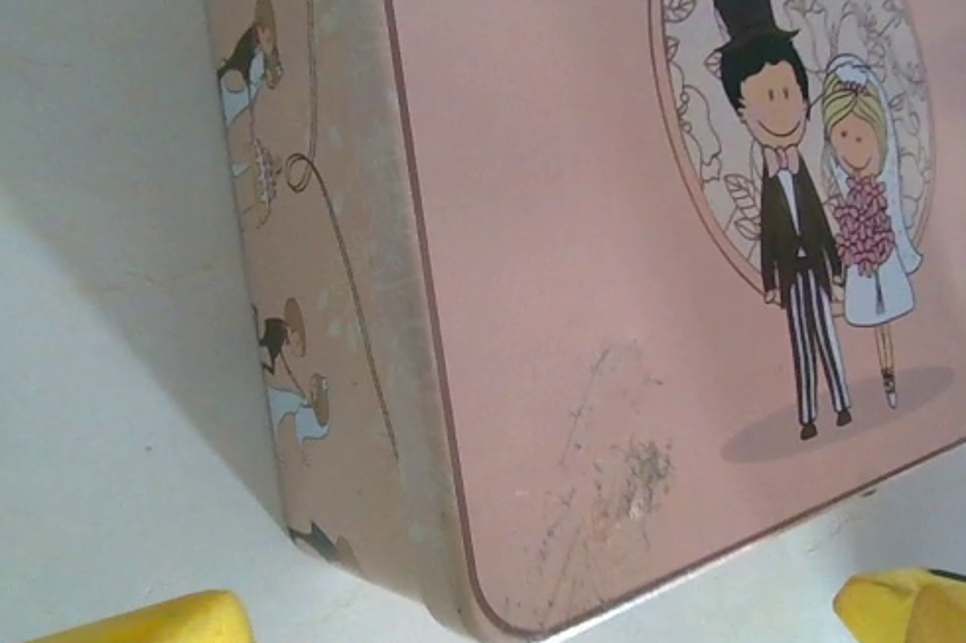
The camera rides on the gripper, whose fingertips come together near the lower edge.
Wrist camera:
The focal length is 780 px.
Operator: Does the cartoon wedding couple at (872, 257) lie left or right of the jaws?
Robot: That's right.
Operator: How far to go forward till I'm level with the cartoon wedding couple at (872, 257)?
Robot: About 12.6 centimeters, forward only.
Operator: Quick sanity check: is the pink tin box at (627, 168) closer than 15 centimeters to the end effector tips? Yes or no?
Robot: Yes
